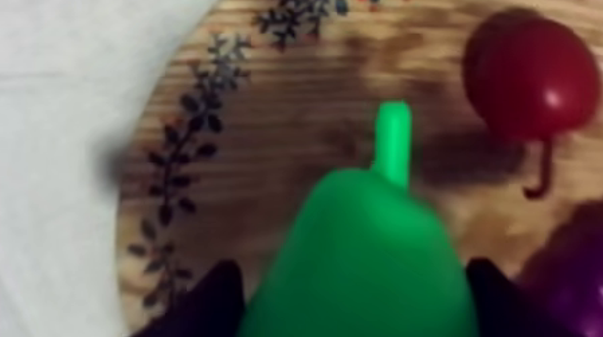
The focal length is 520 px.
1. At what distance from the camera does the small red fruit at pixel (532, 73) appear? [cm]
15.5
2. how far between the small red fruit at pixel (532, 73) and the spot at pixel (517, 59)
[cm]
0.7
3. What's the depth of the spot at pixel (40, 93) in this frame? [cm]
18.9
